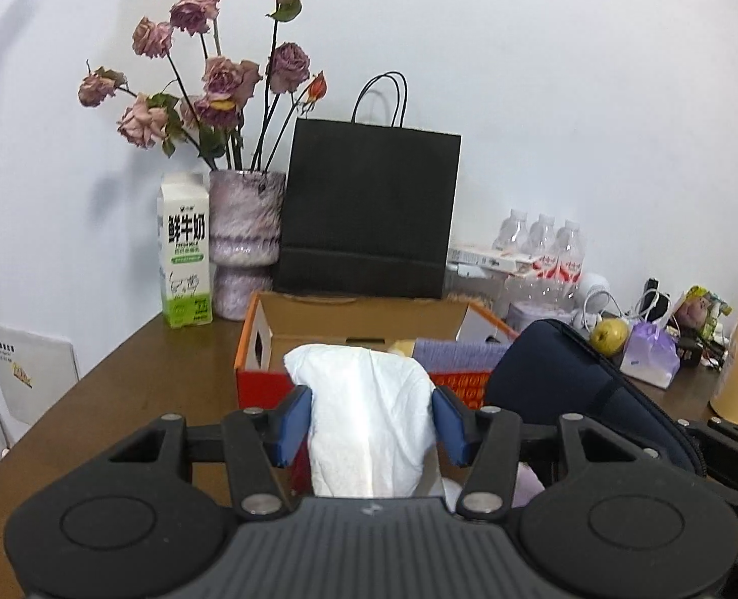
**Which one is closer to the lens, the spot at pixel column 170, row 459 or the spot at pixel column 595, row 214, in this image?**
The spot at pixel column 170, row 459

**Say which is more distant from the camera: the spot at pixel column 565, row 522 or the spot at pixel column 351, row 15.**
The spot at pixel column 351, row 15

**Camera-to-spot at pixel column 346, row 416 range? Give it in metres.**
0.130 metres

